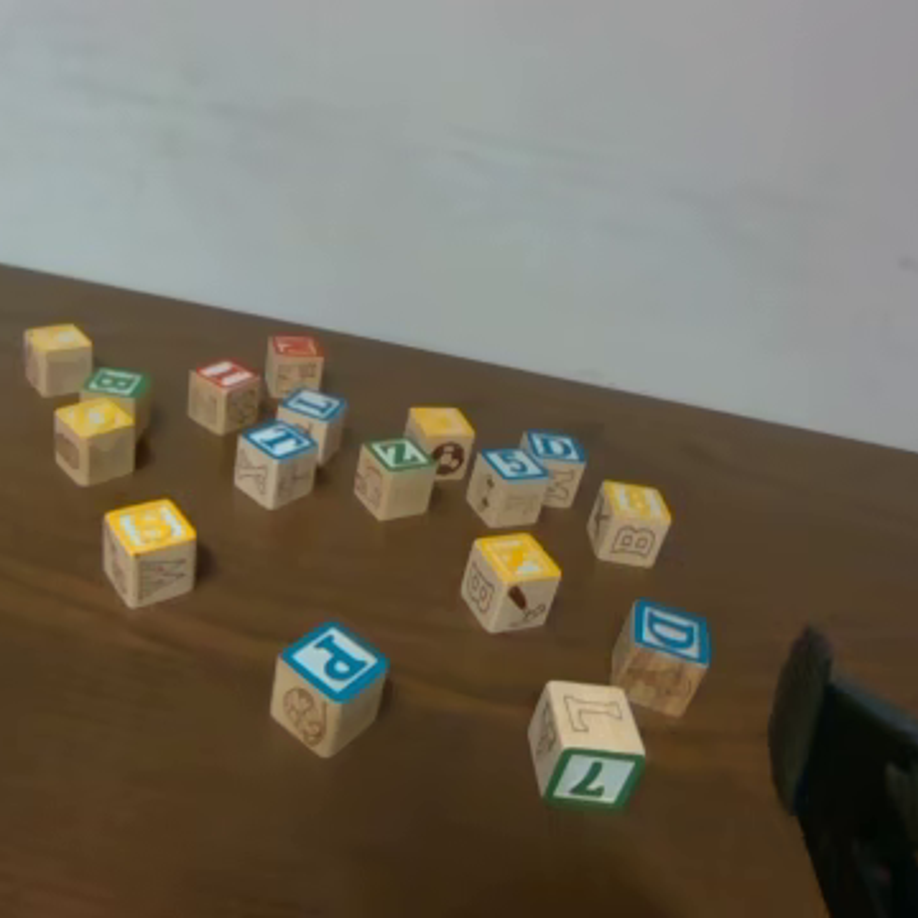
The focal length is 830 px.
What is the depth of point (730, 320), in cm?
59.1
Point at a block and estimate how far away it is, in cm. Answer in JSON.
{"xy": [327, 666], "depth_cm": 29.6}
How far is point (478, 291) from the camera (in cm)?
60.4
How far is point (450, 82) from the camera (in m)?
0.540
